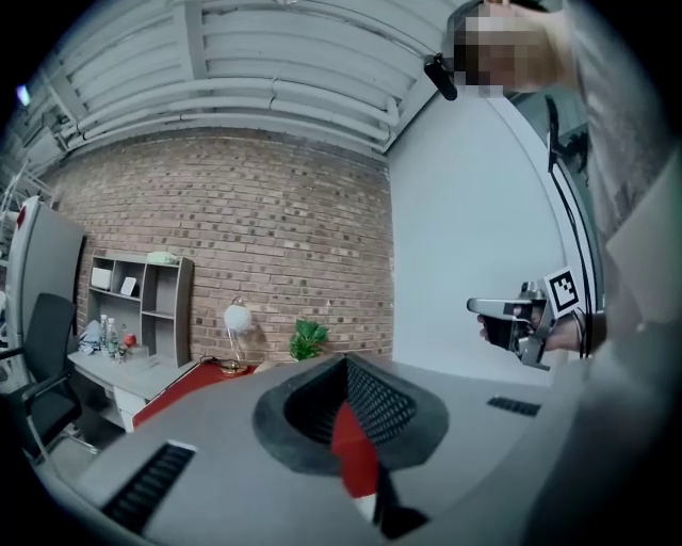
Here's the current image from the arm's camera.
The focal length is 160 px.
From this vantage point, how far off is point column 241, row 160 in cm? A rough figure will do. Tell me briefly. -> About 97 centimeters from the camera.
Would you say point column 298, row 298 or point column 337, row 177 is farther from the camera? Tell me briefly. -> I'd go with point column 337, row 177.
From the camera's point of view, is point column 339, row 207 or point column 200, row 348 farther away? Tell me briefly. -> My answer is point column 339, row 207.
